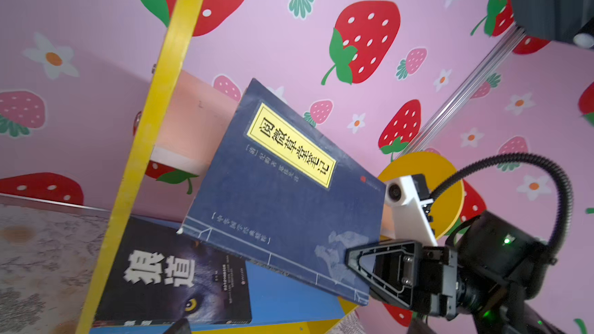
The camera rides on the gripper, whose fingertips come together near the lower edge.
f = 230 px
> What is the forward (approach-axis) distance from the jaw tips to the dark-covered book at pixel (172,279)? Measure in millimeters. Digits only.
200
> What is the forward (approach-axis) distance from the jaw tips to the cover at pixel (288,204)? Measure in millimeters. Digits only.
115
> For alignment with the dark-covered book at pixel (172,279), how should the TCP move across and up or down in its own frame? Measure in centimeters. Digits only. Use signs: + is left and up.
[19.0, -16.7]
